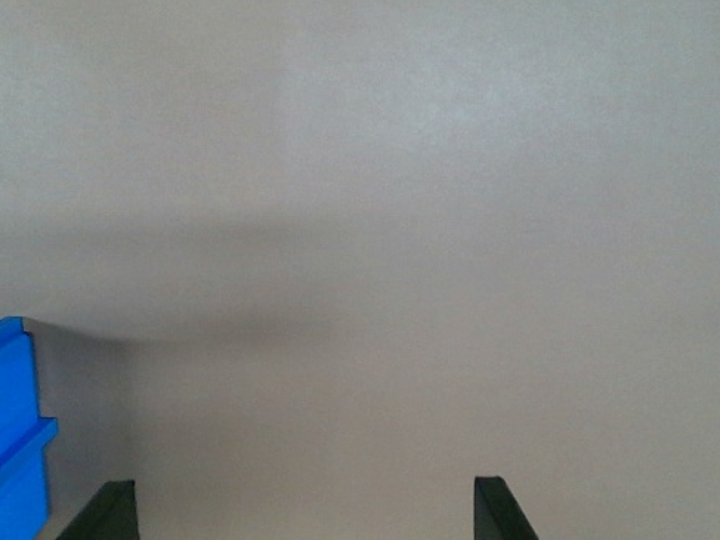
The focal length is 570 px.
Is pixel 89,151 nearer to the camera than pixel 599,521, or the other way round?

pixel 89,151

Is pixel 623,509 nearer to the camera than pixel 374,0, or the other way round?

pixel 374,0

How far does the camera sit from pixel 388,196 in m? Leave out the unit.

0.565

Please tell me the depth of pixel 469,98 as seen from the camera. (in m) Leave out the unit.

0.547

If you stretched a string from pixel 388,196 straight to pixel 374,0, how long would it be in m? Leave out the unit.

0.179

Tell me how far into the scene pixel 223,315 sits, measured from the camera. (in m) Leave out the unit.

0.590

